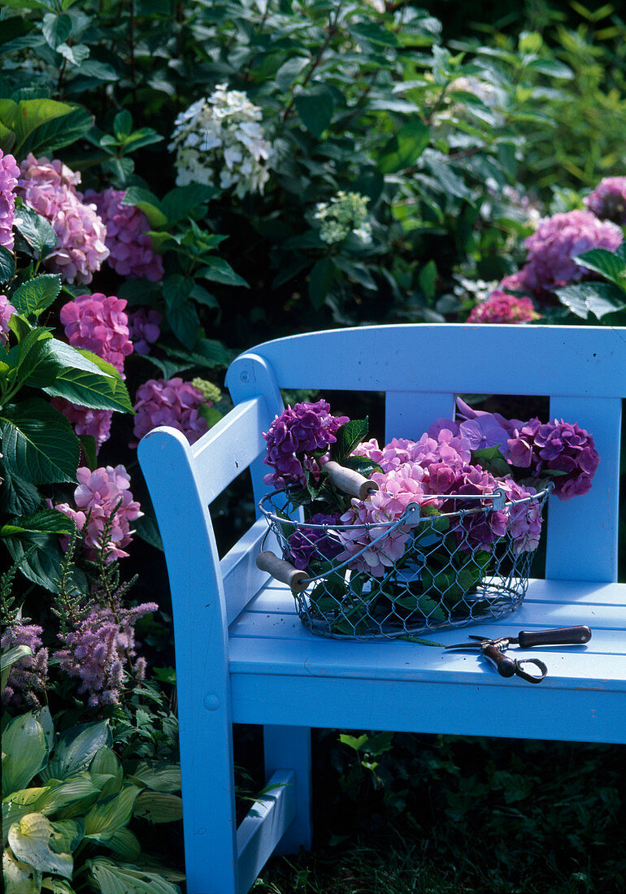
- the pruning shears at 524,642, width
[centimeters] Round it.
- 7cm
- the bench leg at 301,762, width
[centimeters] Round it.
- 7cm
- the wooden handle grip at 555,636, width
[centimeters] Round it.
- 2cm
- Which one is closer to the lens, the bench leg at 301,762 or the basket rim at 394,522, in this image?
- The basket rim
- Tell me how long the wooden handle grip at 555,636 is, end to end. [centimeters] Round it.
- 10cm
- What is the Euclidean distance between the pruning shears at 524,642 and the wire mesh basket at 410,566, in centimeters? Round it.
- 19cm
